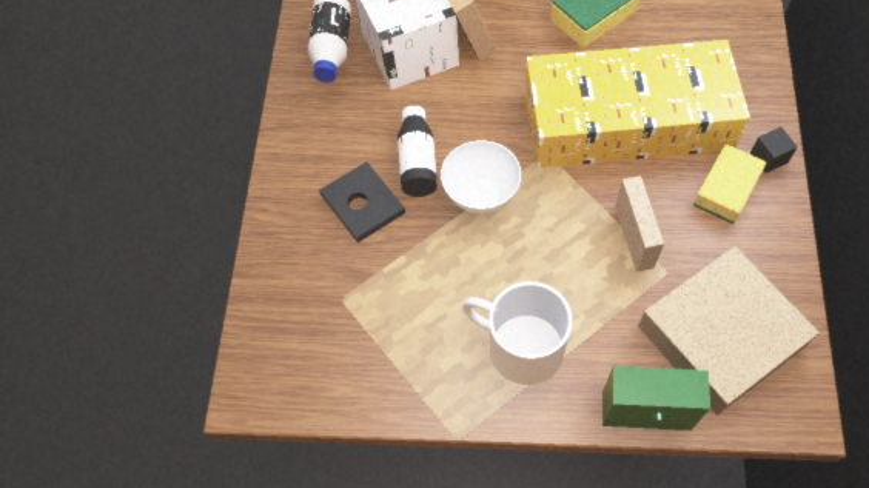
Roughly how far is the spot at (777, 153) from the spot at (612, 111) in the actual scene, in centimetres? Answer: 21
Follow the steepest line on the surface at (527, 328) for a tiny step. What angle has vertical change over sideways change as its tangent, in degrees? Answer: 0
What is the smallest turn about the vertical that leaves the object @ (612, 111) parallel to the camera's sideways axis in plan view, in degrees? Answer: 4
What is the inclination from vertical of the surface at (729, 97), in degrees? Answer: 90
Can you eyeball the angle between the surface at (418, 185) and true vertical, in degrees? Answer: 1
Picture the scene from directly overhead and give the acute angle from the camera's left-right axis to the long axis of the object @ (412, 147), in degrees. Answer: 86
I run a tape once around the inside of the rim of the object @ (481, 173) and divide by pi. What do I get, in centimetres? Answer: 9
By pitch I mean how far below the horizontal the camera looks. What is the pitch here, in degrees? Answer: 61
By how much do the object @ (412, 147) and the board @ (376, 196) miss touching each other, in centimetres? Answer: 1
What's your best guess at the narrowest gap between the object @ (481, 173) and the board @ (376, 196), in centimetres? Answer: 6
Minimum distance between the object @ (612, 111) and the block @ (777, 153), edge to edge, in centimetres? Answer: 2
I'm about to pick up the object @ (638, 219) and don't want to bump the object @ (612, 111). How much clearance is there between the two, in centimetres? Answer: 6
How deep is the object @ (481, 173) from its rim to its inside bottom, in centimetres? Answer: 4
